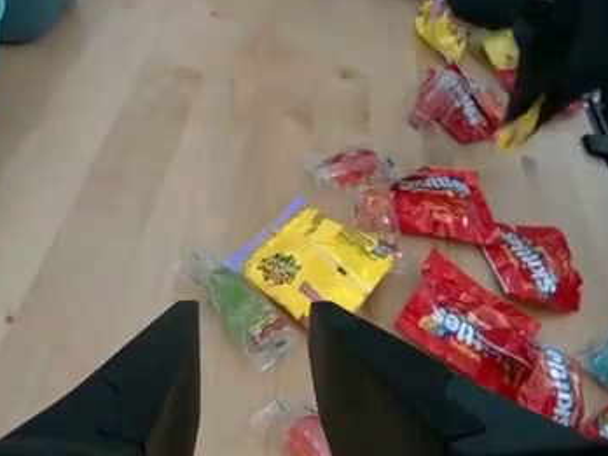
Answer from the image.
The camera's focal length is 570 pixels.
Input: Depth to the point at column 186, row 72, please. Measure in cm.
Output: 44.3 centimeters
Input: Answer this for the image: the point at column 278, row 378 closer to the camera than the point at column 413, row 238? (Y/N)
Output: Y
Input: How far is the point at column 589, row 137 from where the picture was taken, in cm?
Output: 58.2 centimeters
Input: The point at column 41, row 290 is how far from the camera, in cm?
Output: 28.1 centimeters
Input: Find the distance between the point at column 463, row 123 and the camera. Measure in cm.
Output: 51.6 centimeters
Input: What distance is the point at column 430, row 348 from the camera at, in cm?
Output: 33.9 centimeters
